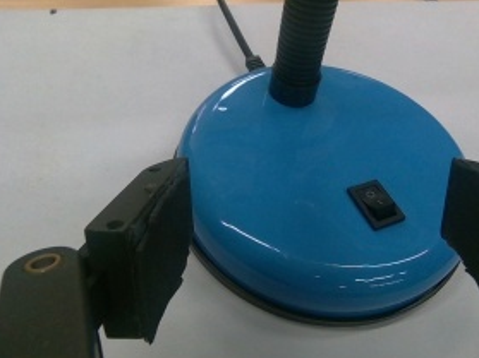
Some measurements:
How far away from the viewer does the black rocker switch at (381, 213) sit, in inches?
about 5.6 in
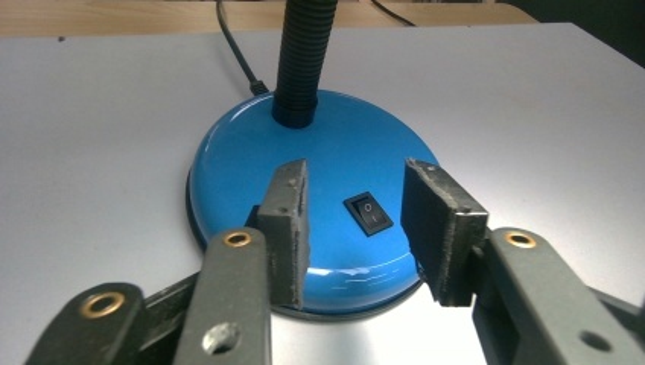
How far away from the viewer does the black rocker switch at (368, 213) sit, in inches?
about 6.0 in
